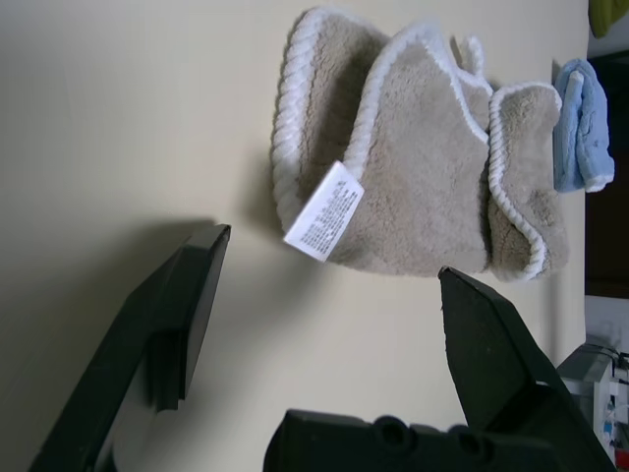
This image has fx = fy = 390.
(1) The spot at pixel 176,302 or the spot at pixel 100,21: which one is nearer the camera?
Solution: spot at pixel 176,302
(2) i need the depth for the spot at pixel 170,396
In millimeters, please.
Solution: 83
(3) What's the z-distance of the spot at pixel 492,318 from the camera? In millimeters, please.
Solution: 95
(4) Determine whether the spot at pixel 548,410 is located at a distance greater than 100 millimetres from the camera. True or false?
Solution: False.
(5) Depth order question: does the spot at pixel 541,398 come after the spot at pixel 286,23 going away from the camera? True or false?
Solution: False.
